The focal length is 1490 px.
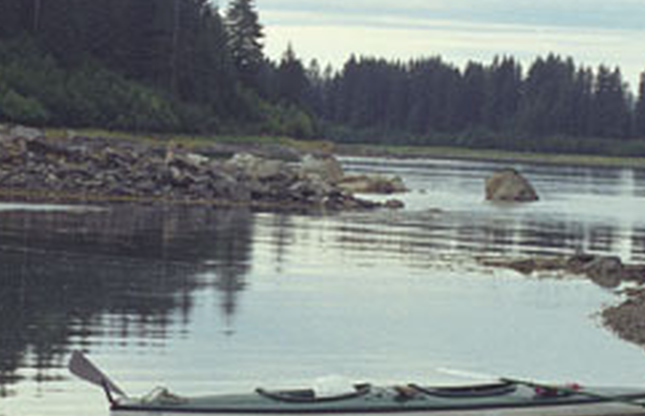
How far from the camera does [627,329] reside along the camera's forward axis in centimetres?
3879

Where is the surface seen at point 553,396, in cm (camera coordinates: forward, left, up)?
(2374, -355, -292)

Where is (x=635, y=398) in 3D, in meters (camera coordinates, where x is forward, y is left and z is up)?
(23.96, -4.85, -2.97)

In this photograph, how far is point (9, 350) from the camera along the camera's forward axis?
98.2 feet

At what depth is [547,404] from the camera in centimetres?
2364

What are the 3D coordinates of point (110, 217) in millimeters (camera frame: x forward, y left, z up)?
(69355, 9926, -448)

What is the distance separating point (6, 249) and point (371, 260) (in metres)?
14.2

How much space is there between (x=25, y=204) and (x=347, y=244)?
1854 centimetres

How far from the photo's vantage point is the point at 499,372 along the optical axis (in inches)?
1222

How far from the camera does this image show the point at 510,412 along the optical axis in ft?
76.8

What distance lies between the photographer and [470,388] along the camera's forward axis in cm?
2372

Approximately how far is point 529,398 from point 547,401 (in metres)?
0.28

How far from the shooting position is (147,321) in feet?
117

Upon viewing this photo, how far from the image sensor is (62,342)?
103 ft

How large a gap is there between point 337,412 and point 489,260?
36578 millimetres

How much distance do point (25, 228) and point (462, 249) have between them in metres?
18.3

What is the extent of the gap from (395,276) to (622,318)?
11551mm

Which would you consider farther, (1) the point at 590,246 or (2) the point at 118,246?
(1) the point at 590,246

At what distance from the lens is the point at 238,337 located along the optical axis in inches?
1336
